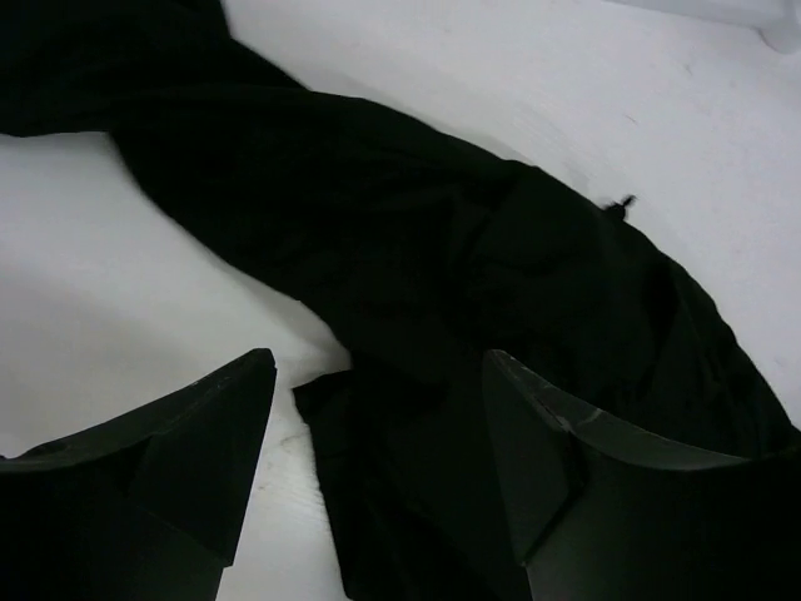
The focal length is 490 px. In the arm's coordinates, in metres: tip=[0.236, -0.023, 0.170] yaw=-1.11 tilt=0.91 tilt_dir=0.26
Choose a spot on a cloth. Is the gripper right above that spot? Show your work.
Cloth: at (438, 251)
Going straight down, the gripper lands at: (331, 333)
Gap right in the picture ≈ 0.065 m
Gap up in the picture ≈ 0.050 m
Picture right, in the arm's axes = (cos(yaw), sin(yaw)) = (cos(-1.11), sin(-1.11)) = (0.445, -0.896)
Picture up, in the arm's axes = (-sin(yaw), cos(yaw)) = (0.896, 0.445)
Move = gap right × picture right + gap up × picture up = 0.065 × (0.445, -0.896) + 0.050 × (0.896, 0.445) = (0.074, -0.036) m
Goal = tip + move = (0.236, -0.023) + (0.074, -0.036) = (0.310, -0.059) m
Length of the move = √(0.074² + (-0.036)²) = 0.082 m
Lined up (within 0.02 m)? 0.082 ≥ 0.02, so no
